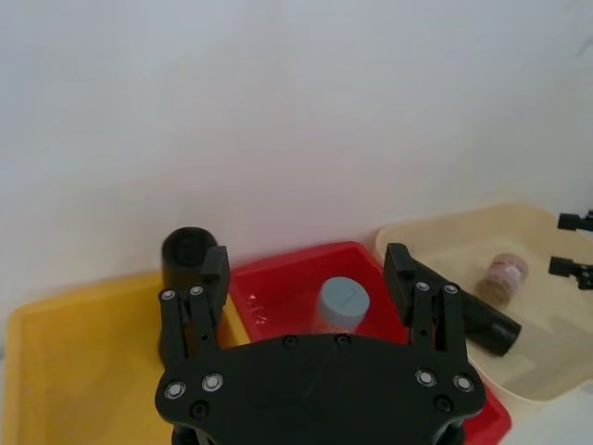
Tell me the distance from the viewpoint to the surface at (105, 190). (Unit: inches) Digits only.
11.7
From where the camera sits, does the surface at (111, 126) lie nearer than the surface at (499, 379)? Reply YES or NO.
YES
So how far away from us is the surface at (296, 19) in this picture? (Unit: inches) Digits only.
10.7
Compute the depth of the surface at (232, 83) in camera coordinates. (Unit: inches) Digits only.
11.0
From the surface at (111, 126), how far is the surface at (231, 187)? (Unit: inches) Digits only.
4.6
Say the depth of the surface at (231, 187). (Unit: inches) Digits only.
13.8
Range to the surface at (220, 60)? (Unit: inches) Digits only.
10.4
